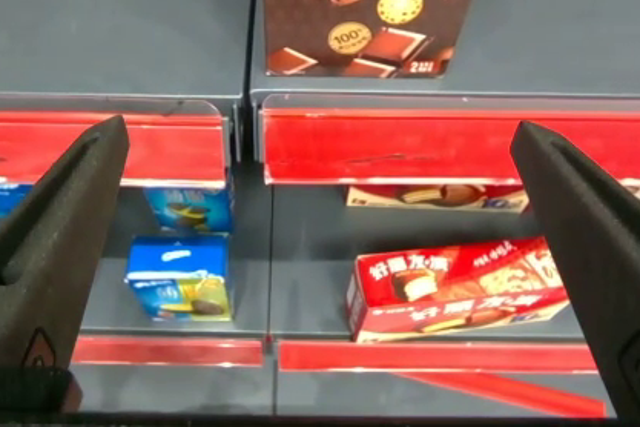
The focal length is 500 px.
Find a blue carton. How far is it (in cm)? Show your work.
Position in the image: (178, 264)
Endpoints: (126, 278), (226, 278)
Size in pixels = 226 - 126 = 100 px
Real size ≈ 9.6 cm
Distance from the camera = focal length * real size / size in pixels = 500 * 9.6 / 100 = 48.0 cm
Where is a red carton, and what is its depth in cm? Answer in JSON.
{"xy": [432, 291], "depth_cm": 49.2}
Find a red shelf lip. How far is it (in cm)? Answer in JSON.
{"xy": [547, 358], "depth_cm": 56.5}
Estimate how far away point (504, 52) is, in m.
0.265
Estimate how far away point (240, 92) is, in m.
0.260
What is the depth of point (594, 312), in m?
0.092
